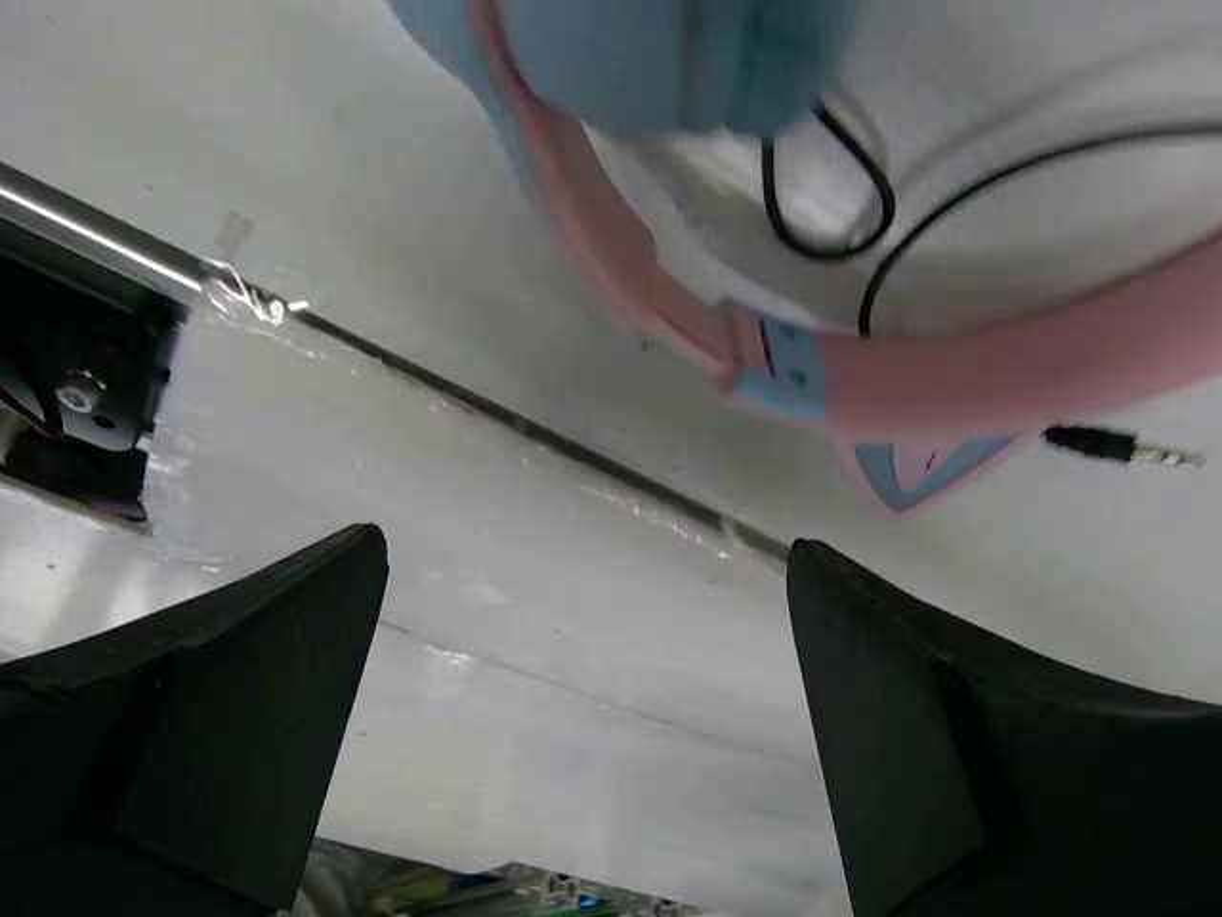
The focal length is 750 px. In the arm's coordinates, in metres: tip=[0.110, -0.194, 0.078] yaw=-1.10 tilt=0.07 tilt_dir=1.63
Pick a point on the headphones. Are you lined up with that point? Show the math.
Headphones: pixel (1096, 339)
Where the gripper would land: (606, 324)
Error right in the picture ≈ 0.111 m
Error up in the picture ≈ 0.017 m
Picture right, in the arm's axes = (cos(yaw), sin(yaw)) = (cos(-1.10), sin(-1.10)) = (0.454, -0.891)
Picture up, in the arm's axes = (-sin(yaw), cos(yaw)) = (0.891, 0.454)
Move = error right · picture right + error up · picture up = 0.111 · (0.454, -0.891) + 0.017 · (0.891, 0.454) = (0.066, -0.091) m
Target = tip + move = (0.110, -0.194) + (0.066, -0.091) = (0.176, -0.285) m
Length of the move = √(0.066² + (-0.091)²) = 0.112 m
Lined up (within 0.02 m)? 0.112 ≥ 0.02, so no
